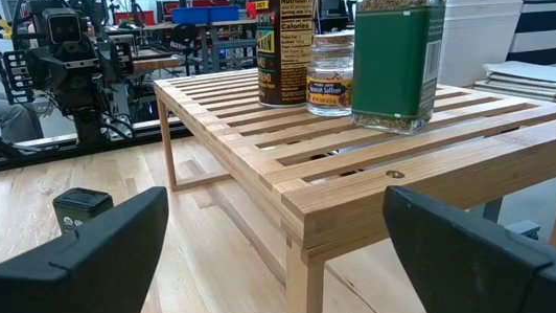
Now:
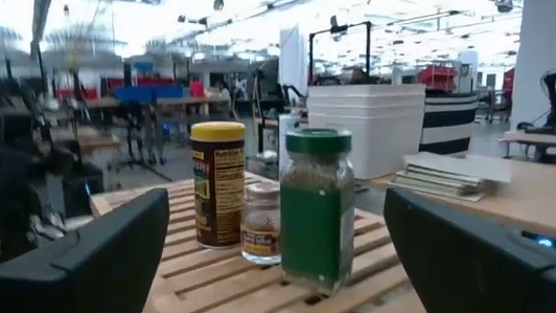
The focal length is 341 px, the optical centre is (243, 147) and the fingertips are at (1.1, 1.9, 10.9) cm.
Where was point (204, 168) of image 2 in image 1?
[268, 18]
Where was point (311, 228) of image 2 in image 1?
[390, 59]
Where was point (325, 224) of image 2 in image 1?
[407, 52]
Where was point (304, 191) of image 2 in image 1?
[385, 14]
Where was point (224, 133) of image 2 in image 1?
out of view
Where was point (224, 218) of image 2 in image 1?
[289, 74]
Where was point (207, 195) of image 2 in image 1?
[271, 48]
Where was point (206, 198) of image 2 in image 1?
[270, 52]
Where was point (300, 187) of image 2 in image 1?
[380, 12]
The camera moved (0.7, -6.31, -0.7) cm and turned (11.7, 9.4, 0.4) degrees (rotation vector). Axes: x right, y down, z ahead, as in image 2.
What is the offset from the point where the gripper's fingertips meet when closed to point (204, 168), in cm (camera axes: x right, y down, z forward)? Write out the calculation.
In image 1: (268, 18)
Lens distortion: small
With the camera's turn undone = (268, 18) rotated by (-11.7, -9.4, -0.4) degrees = (211, 93)
Parallax in y = 93 - 168 = -75 px
Pixels from centre = 93 - 147 = -54 px
Depth = (focal length * move down - pixels from centre * move ahead) / parallax = (341 * (-6.31) - (-54) * (-0.7)) / (-75) = (-2151.71 - 37.8) / (-75) = -2189.51 / (-75) = 29.2 cm
Right of the camera = (x - centre x) * depth / focal length = (204 - 243) * 29.2 / 341 = -3.3 cm
Down from the camera = (y - centre y) * depth / focal length = (168 - 147) * 29.2 / 341 = 1.8 cm
Offset = (right, down, depth) - fingertips = (-3.3, 1.8, 29.2) - (1.1, 1.9, 10.9) = (-4.4, -0.1, 18.3) cm
Would closing now pinch that exact spot? no
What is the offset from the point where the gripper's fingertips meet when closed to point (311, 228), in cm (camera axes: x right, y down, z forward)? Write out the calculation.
In image 1: (390, 59)
Lens distortion: small
With the camera's turn undone = (390, 59) rotated by (-11.7, -9.4, -0.4) degrees = (324, 133)
Parallax in y = 133 - 228 = -95 px
Pixels from centre = 133 - 147 = -14 px
Depth = (focal length * move down - pixels from centre * move ahead) / parallax = (341 * (-6.31) - (-14) * (-0.7)) / (-95) = (-2151.71 - 9.8) / (-95) = -2161.51 / (-95) = 22.8 cm
Right of the camera = (x - centre x) * depth / focal length = (311 - 243) * 22.8 / 341 = 4.5 cm
Down from the camera = (y - centre y) * depth / focal length = (228 - 147) * 22.8 / 341 = 5.4 cm
Offset = (right, down, depth) - fingertips = (4.5, 5.4, 22.8) - (1.1, 1.9, 10.9) = (3.4, 3.5, 11.9) cm
Would closing now pinch that exact spot? no
